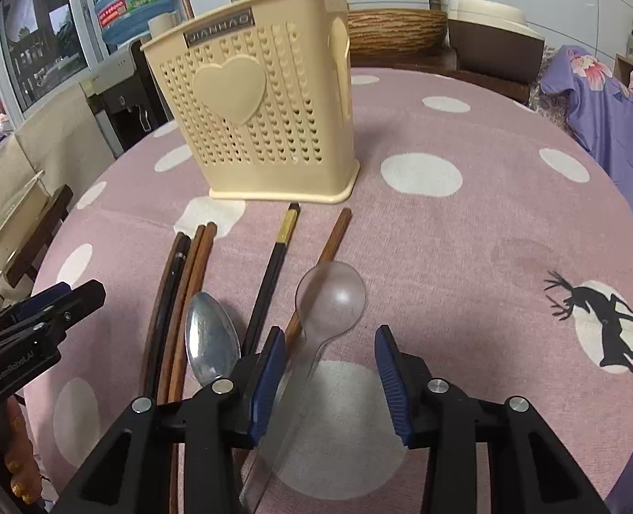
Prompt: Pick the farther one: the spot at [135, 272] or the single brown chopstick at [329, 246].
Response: The spot at [135, 272]

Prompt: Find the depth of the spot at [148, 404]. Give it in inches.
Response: 2.5 inches

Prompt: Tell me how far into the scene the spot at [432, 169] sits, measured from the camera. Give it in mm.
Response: 221 millimetres

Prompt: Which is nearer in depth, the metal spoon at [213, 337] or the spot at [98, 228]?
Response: The metal spoon at [213, 337]

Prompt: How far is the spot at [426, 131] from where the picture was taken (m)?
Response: 0.270 metres

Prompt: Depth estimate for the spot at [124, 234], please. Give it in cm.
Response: 24.4 centimetres

